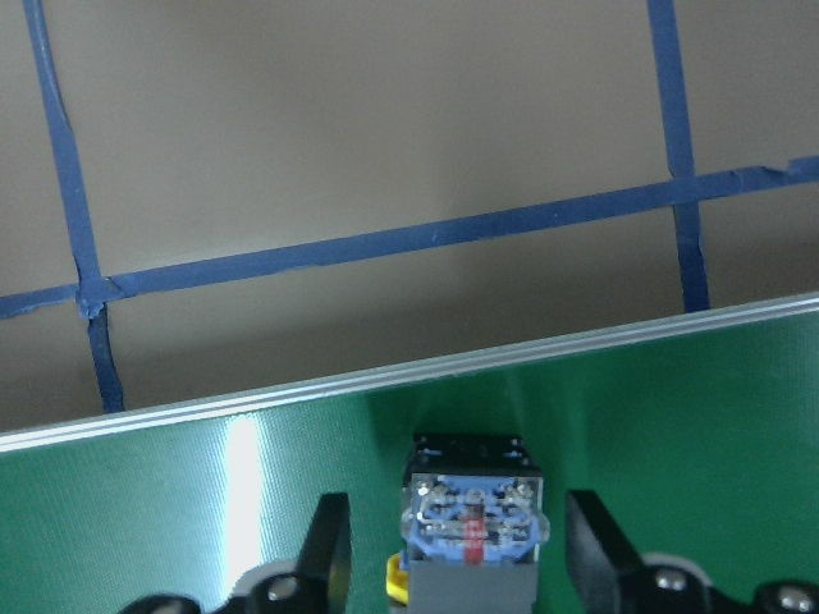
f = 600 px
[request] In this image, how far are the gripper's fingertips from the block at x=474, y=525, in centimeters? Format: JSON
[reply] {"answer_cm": 0.5}
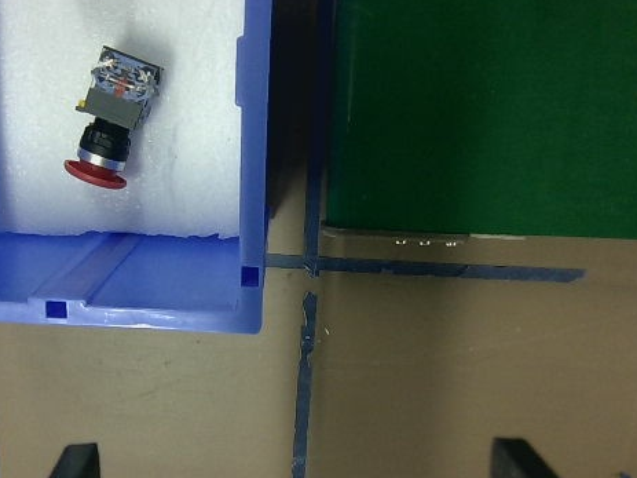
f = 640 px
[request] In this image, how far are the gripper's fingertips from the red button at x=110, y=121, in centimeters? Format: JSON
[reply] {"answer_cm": 25.2}
